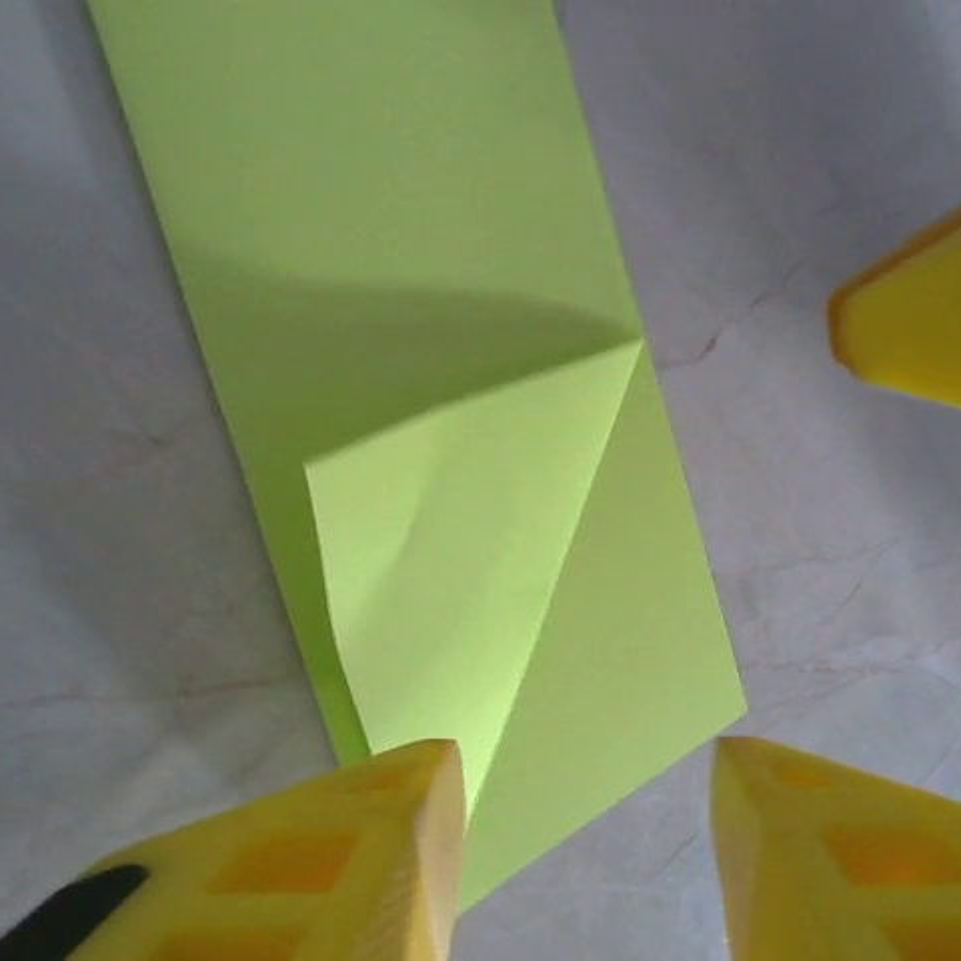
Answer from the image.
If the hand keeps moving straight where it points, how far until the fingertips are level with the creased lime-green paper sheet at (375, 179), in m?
0.091m
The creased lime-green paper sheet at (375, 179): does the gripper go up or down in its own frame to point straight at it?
Up
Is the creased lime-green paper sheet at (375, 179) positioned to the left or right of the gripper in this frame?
Left
